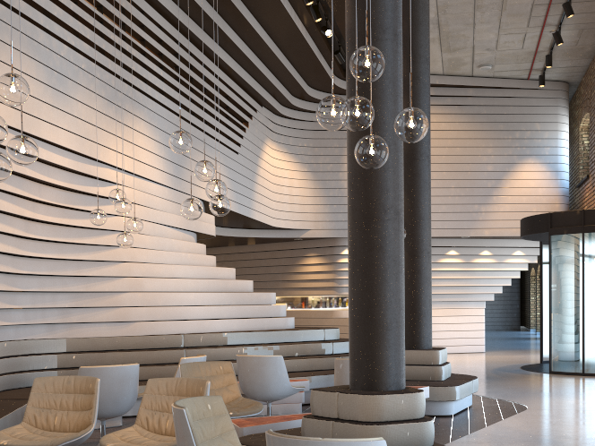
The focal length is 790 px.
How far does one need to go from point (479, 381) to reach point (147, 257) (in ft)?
18.6

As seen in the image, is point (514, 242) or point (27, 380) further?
point (514, 242)

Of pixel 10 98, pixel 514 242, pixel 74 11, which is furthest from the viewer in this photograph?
pixel 514 242

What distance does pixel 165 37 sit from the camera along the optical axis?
11282 mm

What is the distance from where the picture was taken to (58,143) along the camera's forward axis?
26.6 feet

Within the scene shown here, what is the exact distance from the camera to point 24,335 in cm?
886

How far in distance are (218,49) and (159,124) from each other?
2.76m

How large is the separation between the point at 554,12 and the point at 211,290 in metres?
7.71

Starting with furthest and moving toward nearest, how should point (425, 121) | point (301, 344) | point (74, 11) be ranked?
1. point (301, 344)
2. point (74, 11)
3. point (425, 121)

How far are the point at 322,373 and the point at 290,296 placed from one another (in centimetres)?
948

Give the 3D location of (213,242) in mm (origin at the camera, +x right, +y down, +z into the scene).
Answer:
(-1948, 465, 18595)

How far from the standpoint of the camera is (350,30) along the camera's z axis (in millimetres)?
5338

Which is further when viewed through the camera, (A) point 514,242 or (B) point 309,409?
(A) point 514,242

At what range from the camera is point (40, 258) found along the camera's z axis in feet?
29.1

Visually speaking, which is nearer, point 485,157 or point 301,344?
point 301,344

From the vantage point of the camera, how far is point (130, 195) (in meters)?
9.74

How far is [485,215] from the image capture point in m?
17.5

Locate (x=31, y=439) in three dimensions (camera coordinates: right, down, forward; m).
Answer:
(-1.86, 1.51, 5.47)

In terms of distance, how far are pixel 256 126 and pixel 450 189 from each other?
4674mm

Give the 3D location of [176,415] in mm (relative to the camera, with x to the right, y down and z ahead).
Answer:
(-633, 1009, 4075)

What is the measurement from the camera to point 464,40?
15209 millimetres

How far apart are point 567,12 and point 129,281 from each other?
820 cm

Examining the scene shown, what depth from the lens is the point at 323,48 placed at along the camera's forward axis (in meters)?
15.1
